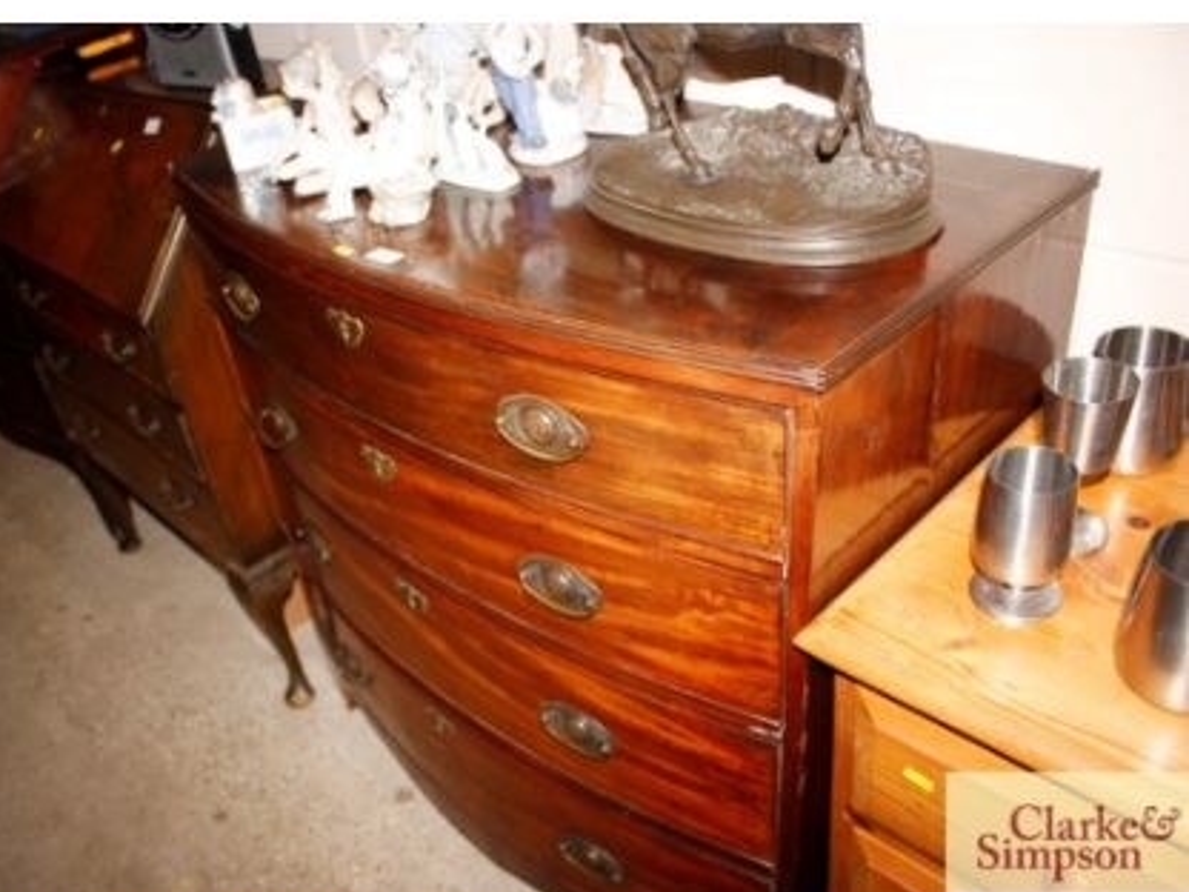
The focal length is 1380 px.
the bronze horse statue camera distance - 133 cm
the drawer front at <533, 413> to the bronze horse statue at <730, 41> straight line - 41 cm
